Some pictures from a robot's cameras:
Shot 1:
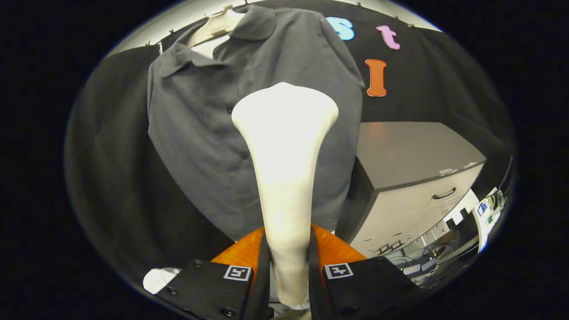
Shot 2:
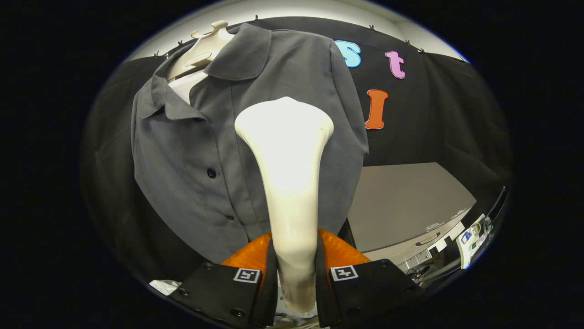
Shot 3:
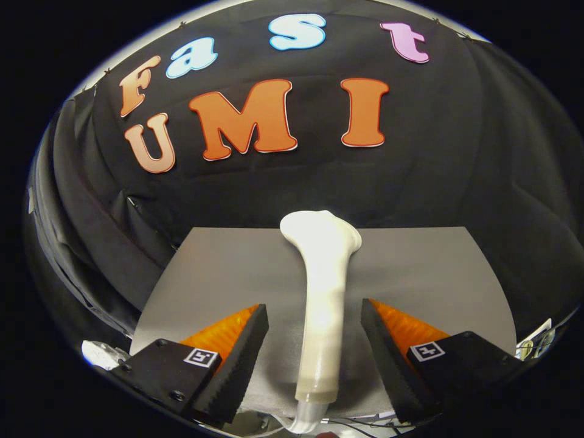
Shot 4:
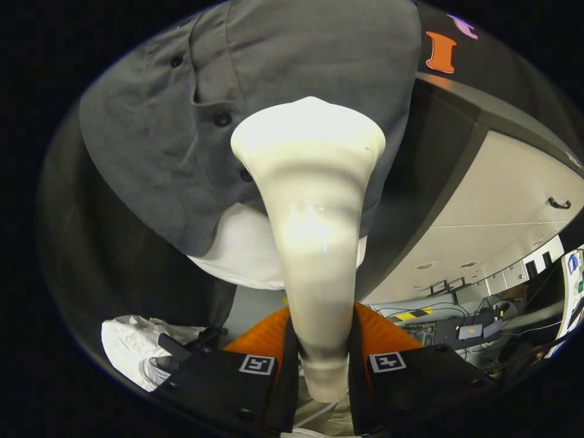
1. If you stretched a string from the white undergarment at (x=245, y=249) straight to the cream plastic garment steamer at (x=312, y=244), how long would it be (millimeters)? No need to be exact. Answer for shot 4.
214 millimetres
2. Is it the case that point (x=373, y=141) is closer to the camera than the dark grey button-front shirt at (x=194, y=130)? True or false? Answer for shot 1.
False
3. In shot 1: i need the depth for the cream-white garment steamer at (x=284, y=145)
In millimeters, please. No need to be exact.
107 millimetres
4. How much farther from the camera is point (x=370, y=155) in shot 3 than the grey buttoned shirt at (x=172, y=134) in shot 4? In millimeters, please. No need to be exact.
591 millimetres
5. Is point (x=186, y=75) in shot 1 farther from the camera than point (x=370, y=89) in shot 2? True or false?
False
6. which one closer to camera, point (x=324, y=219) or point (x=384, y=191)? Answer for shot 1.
Point (x=384, y=191)
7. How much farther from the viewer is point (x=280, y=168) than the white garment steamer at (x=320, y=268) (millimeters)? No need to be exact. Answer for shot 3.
599 millimetres
